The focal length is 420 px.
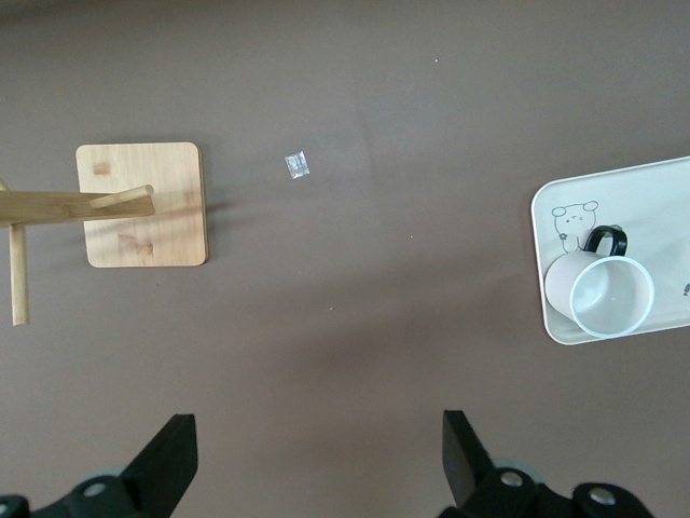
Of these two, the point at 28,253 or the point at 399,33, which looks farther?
the point at 28,253

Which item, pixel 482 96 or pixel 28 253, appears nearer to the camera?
pixel 482 96

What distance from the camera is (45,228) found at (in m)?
0.56

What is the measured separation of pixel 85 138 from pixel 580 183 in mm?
642

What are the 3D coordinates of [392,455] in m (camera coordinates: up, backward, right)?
(-0.274, -0.593, 0.064)

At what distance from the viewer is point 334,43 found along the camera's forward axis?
0.51m

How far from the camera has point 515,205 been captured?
1.765ft

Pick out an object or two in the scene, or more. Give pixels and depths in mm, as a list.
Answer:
- tray (561, 204): 535 mm
- small scrap (297, 163): 537 mm
- cup (604, 298): 552 mm

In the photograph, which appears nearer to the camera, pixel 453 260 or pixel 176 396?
pixel 453 260

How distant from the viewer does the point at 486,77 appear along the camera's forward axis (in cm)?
51.5

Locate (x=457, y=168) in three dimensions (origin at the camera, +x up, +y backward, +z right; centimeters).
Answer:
(12.1, -53.3, 14.0)

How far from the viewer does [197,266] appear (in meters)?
0.56

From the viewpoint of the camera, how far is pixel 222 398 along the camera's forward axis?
58.8 cm

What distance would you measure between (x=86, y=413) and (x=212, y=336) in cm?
22.5

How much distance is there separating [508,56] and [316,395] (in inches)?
19.94

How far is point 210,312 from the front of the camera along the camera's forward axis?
570mm

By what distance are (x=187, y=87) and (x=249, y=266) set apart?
0.24m

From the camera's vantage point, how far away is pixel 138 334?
22.73 inches
